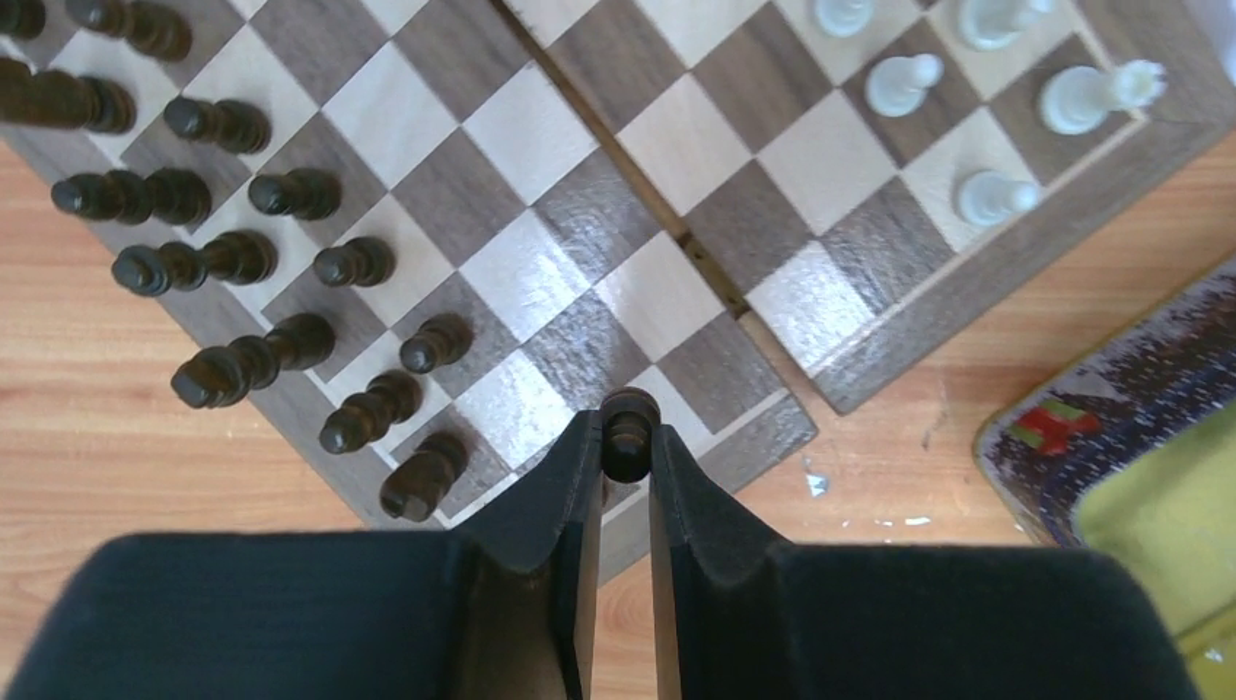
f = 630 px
Query: Do you know how wide the square located at (655, 283) is, in centimeters? Answer in JSON.
Result: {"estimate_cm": 2.8}
